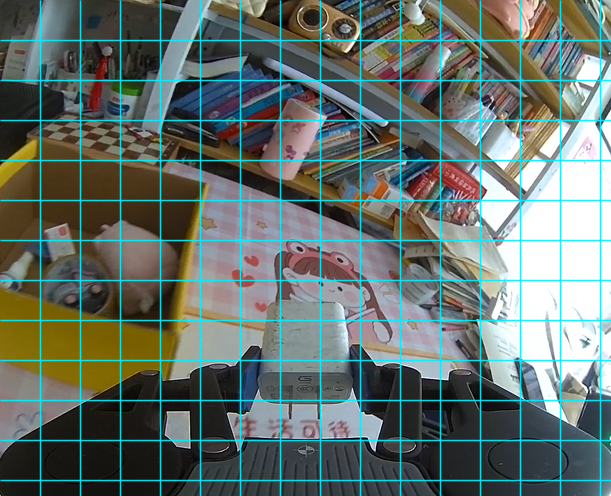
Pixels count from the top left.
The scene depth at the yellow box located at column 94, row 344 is 7 inches.
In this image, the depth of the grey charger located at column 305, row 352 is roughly 5 inches.
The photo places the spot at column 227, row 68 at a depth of 22 inches.
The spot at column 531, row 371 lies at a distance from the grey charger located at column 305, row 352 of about 26 inches.
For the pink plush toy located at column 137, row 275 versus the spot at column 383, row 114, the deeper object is the spot at column 383, row 114.
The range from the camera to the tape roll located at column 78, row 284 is 10 inches.
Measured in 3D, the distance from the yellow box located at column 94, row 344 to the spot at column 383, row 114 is 32 inches.
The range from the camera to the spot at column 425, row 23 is 22 inches.
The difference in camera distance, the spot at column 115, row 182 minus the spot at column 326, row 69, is -14 inches.
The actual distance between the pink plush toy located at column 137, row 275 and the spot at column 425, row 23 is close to 29 inches.
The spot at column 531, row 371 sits 20 inches from the camera.
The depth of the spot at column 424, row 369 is 18 inches.
